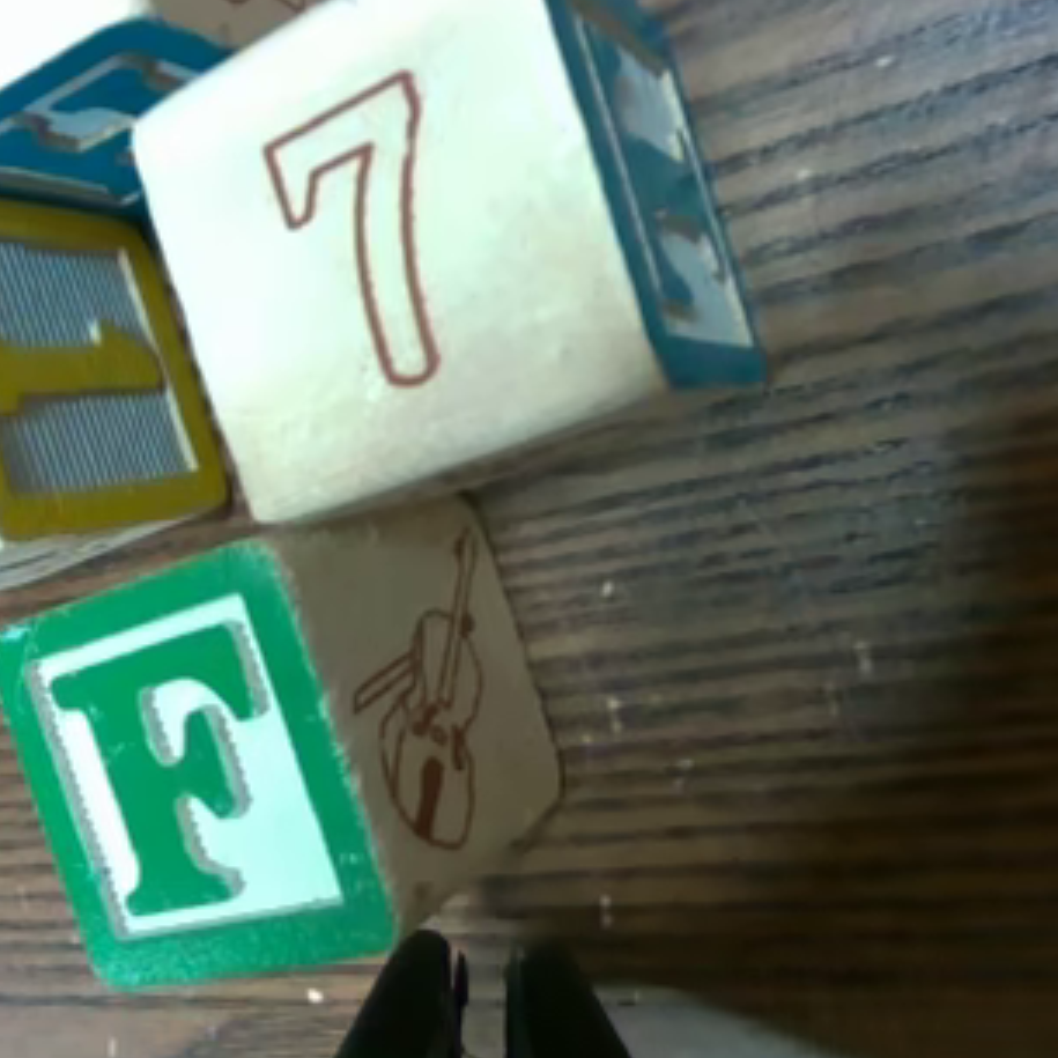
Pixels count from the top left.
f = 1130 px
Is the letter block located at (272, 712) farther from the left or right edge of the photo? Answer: Right.
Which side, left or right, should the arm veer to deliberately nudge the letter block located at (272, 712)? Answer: Left.
